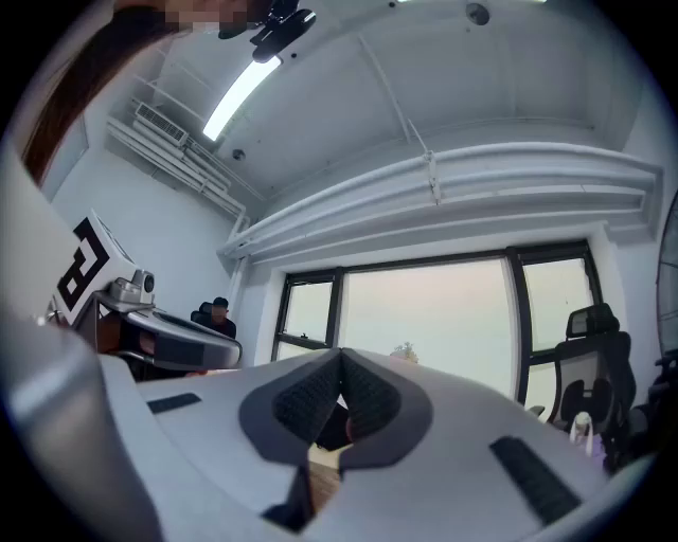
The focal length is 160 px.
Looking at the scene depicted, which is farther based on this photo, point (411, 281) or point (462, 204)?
point (411, 281)

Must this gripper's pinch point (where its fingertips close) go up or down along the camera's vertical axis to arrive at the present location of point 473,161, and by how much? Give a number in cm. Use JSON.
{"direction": "up", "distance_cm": 67.3}

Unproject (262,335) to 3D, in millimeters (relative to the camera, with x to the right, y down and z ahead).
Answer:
(-1047, 853, 1863)

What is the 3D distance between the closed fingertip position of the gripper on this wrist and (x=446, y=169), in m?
1.14

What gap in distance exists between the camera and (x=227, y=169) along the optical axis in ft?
6.79

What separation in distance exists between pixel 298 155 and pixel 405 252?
6.589 ft

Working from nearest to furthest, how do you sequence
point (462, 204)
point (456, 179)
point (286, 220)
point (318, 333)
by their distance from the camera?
point (456, 179) → point (462, 204) → point (286, 220) → point (318, 333)

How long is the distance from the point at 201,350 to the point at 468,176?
1.34 m

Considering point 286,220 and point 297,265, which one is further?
point 297,265

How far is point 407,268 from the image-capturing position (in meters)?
1.53

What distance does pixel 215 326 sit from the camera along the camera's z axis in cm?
150.0

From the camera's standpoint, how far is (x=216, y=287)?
220.6 cm

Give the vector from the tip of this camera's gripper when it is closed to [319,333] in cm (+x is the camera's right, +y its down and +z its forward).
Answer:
(-26.7, 70.4, 168.0)

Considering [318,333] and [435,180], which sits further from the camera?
[318,333]

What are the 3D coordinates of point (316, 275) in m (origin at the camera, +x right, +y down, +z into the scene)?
(-0.344, 0.081, 2.044)

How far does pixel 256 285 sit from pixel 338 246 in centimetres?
145.8

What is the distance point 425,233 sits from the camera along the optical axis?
1188 millimetres

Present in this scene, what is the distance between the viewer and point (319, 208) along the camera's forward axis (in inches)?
49.97

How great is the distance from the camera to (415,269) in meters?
1.48

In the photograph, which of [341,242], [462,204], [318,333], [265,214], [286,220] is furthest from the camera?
[265,214]

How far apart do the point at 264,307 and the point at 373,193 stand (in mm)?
1864

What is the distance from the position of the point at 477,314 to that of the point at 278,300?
230.4 centimetres

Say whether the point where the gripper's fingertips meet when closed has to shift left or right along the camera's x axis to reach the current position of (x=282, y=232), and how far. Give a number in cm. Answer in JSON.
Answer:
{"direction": "left", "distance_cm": 66.0}

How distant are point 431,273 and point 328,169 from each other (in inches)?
77.57

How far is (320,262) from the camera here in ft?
5.80

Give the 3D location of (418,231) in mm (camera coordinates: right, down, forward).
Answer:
(626, -315, 1224)

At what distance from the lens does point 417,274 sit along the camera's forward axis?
1.46m
